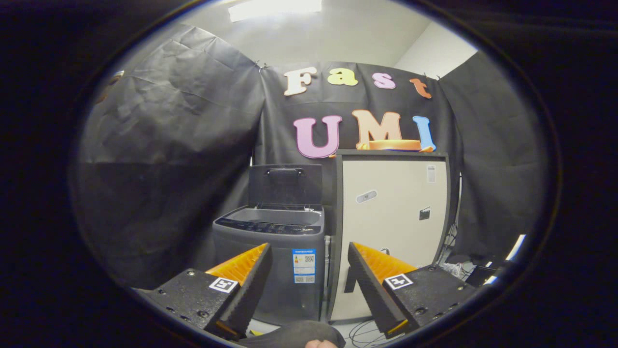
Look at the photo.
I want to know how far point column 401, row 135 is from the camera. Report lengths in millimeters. Looks like 882 mm.
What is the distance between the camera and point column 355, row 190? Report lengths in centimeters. I'd estimate 38.7 cm.
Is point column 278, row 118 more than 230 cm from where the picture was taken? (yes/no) no
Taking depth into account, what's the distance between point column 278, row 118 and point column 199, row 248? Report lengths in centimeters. They're about 99.3 cm apart.
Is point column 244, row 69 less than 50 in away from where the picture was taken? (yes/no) yes
